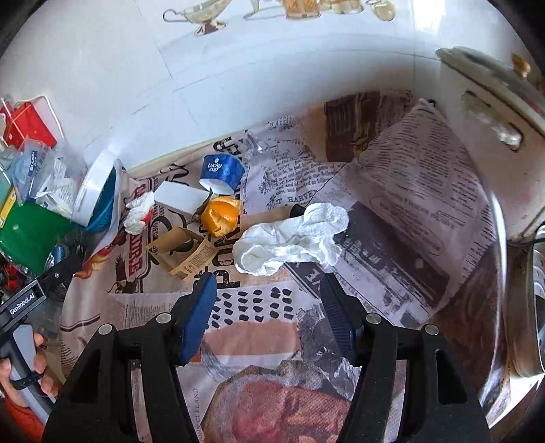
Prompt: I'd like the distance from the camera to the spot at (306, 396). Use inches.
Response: 6.3in

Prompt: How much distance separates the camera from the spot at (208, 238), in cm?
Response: 29.3cm

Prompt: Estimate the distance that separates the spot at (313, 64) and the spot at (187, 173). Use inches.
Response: 12.2in

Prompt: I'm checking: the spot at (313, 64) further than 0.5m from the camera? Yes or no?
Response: no

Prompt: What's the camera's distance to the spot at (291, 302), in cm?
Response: 22.3cm

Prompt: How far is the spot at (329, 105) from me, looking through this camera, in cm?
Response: 31.6cm

